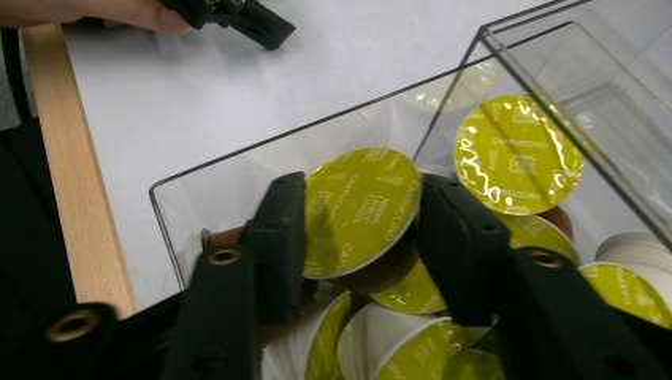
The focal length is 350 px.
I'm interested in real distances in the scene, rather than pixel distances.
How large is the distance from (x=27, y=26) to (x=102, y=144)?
0.102 metres

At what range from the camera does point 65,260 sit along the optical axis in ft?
0.751

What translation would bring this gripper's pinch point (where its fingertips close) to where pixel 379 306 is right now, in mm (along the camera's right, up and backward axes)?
(8, -38, -18)

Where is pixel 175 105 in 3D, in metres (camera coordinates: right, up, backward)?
(-0.108, 0.057, -0.232)

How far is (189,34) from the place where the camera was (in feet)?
0.850

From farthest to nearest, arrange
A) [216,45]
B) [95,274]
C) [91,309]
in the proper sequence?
[216,45], [95,274], [91,309]

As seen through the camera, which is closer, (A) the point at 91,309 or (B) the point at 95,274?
(A) the point at 91,309

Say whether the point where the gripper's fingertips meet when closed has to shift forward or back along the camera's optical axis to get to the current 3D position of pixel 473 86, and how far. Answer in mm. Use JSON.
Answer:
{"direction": "forward", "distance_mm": 31}

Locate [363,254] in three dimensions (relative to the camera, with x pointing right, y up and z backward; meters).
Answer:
(0.008, -0.017, -0.092)

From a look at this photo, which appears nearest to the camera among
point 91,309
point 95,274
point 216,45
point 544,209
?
point 91,309

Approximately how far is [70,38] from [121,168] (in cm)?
12.2

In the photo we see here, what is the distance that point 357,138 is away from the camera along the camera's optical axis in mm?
230

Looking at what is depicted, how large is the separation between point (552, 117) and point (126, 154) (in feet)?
0.739

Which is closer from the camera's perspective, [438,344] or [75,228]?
[438,344]

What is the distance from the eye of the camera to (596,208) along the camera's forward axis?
0.219m

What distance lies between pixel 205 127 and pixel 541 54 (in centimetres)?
19.0

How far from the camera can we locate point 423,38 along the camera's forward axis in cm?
27.4

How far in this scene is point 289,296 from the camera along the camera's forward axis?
0.073 meters

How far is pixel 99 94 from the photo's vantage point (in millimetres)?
231

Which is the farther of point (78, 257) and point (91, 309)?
point (78, 257)

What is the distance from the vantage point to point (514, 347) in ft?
0.210

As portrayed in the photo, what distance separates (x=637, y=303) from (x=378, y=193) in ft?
0.306

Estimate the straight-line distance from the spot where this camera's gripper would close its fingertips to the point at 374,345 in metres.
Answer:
0.047

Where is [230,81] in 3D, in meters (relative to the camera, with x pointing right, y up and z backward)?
(-0.074, 0.077, -0.243)

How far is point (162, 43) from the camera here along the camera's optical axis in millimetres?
254

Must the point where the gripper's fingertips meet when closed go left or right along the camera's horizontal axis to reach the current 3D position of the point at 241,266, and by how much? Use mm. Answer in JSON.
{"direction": "left", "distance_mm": 27}

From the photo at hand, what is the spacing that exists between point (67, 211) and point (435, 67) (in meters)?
0.271
